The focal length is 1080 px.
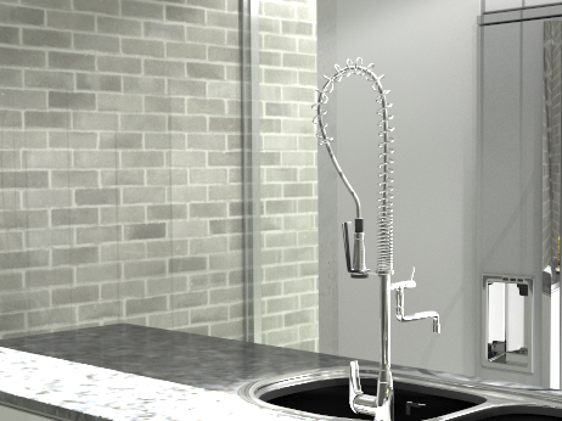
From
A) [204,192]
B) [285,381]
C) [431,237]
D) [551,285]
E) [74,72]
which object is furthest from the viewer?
[204,192]

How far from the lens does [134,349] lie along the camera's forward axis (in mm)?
3105

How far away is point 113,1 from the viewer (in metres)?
4.97

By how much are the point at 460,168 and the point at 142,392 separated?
1779 millimetres

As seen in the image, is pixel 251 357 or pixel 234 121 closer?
pixel 251 357

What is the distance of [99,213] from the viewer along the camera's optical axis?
16.2 feet

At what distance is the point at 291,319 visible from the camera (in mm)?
5386

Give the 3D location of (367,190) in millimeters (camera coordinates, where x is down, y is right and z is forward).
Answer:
(-77, 335, 4185)

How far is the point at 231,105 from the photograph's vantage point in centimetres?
552

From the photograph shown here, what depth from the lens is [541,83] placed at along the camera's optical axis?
11.8 feet

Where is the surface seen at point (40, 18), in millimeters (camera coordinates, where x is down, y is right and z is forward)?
(-835, -1048, 4683)

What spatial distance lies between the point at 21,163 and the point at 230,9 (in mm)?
1482

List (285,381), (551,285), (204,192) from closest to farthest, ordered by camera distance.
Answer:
(285,381) → (551,285) → (204,192)

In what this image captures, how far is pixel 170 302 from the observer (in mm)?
5254

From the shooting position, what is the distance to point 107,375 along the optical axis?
272 centimetres

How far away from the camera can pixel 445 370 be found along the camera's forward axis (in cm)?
396

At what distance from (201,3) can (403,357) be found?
2.20m

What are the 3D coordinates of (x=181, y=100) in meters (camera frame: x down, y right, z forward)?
(-0.54, -0.49, 5.28)

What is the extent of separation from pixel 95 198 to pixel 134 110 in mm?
475

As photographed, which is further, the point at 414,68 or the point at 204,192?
the point at 204,192

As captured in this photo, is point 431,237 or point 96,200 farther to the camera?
point 96,200

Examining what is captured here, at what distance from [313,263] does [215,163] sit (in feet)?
2.36

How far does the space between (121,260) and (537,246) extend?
83.5 inches
